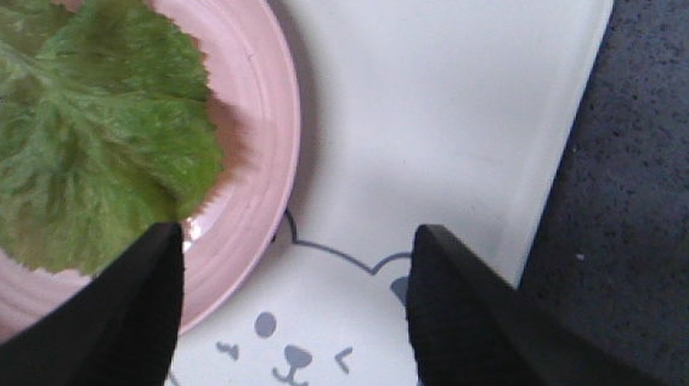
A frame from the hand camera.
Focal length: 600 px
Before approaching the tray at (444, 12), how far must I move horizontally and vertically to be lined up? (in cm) 6.3 right, 2.1 up
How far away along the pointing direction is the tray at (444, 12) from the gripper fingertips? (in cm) 15.6
